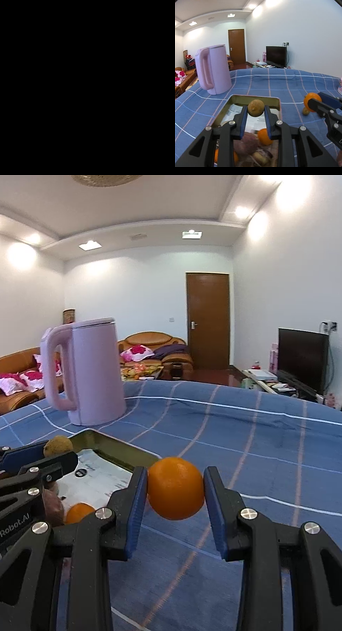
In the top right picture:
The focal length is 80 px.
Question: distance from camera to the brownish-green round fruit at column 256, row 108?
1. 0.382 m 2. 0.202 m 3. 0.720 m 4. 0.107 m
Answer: 4.

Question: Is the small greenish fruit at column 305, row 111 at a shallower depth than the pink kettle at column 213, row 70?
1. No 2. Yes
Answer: 2.

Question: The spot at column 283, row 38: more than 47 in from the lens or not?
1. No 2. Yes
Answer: 2.

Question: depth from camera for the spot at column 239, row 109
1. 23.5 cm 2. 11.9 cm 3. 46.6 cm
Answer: 1.

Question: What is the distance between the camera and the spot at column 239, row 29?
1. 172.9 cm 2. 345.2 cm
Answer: 2.

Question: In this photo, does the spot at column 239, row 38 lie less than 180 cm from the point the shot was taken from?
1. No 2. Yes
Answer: 1.

